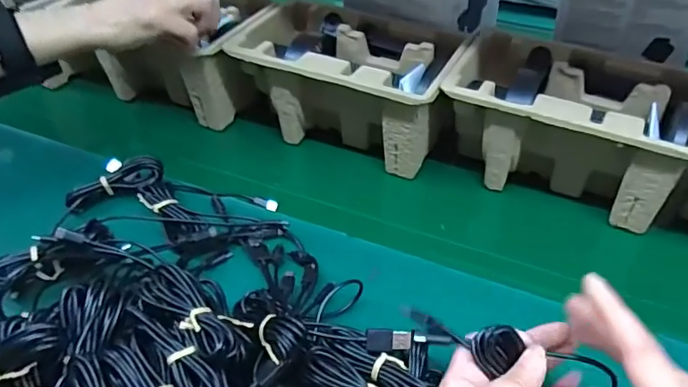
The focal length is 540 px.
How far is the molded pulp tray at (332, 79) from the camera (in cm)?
59.5
